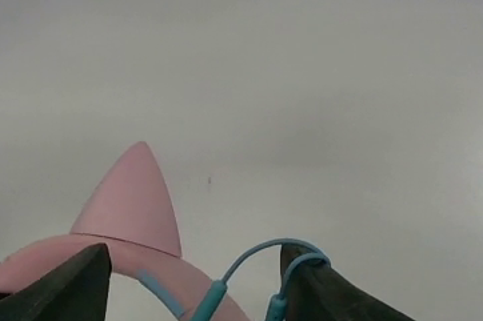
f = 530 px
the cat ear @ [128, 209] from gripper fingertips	5.0 cm
